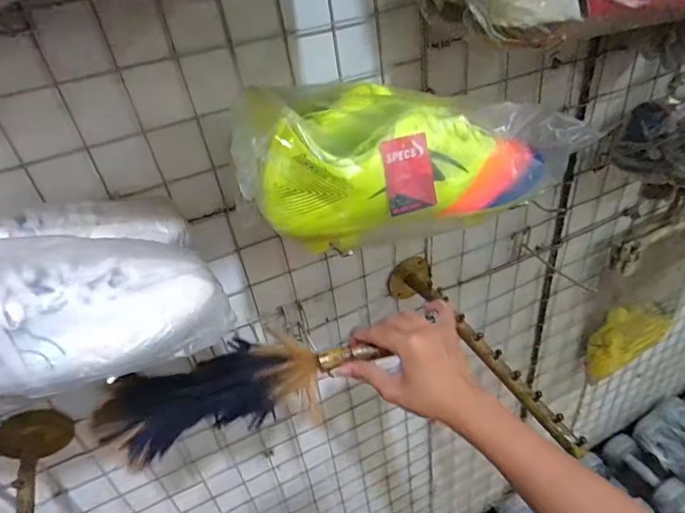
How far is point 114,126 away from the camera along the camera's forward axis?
1.296 ft

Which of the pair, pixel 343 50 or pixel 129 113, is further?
pixel 343 50

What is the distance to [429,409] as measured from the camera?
398mm

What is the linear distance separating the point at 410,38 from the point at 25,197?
0.389m

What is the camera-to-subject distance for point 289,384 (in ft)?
1.339

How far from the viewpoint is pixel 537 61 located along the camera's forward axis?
0.550m

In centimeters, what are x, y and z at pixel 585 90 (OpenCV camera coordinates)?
(32.8, -22.4, 60.8)

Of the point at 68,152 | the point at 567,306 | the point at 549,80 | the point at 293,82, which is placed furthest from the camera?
the point at 567,306

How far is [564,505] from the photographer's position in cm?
34.9

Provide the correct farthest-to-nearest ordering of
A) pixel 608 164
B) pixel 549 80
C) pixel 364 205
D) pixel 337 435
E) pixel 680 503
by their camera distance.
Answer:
pixel 680 503
pixel 337 435
pixel 608 164
pixel 549 80
pixel 364 205

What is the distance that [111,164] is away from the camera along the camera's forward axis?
408mm

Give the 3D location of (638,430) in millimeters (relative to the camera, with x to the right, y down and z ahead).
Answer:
(845, 495, 1284)

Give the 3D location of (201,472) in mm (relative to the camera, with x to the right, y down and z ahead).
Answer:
(-208, 319, 664)

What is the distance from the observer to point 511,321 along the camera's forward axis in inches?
31.84

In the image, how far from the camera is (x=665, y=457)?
4.033 ft

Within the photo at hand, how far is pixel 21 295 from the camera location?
275 millimetres

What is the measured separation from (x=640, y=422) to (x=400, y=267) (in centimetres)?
111.6

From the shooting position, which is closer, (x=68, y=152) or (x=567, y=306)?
(x=68, y=152)

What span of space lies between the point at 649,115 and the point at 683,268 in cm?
49.5

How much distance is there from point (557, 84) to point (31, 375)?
635mm

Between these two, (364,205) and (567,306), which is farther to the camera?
(567,306)

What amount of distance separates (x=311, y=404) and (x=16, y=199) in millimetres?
482

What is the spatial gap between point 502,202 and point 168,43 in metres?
0.312
